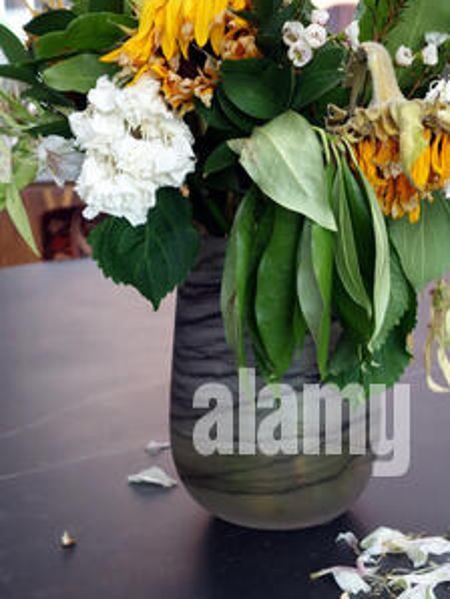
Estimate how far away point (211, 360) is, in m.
0.840
